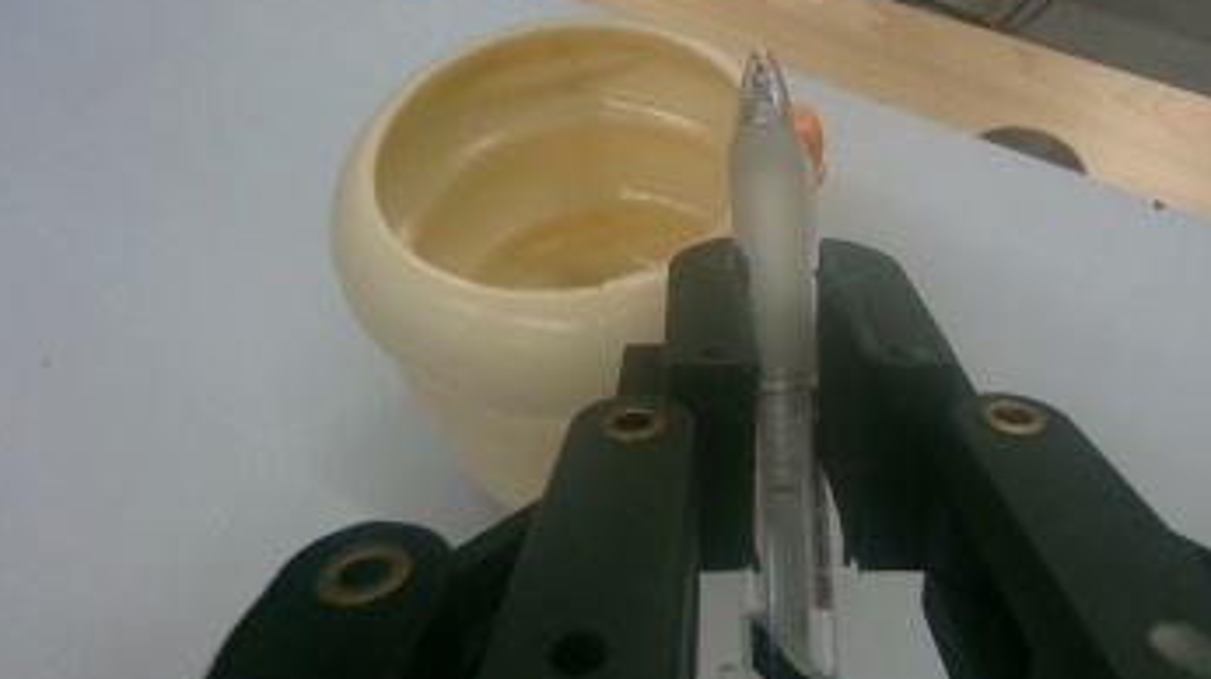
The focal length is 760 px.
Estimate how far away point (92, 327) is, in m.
0.247
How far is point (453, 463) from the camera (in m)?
0.222
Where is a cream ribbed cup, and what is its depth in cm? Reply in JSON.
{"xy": [509, 222], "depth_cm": 21.6}
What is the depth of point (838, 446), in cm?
8.8
